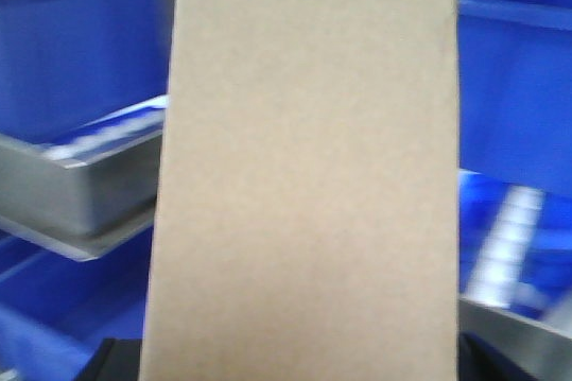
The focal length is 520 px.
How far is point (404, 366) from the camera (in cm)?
8.2
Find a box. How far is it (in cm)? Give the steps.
Location: (297, 235)
Endpoints: (153, 244), (456, 245)
Span in the image = √((456 − 153)² + (245 − 244)²) = 303 px
Physical span ≈ 4.8 cm
Distance from the camera = focal length × physical span ÷ span in the image = 520 × 4.8 ÷ 303 = 8.2 cm
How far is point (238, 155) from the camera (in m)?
0.084
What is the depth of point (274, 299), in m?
0.082
